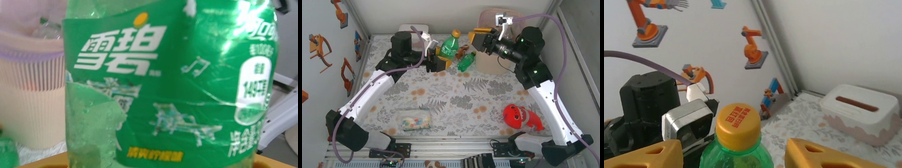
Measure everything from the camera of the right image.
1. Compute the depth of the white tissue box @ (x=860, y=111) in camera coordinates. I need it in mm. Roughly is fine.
613 mm
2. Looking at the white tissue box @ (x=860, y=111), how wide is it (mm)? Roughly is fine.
148 mm
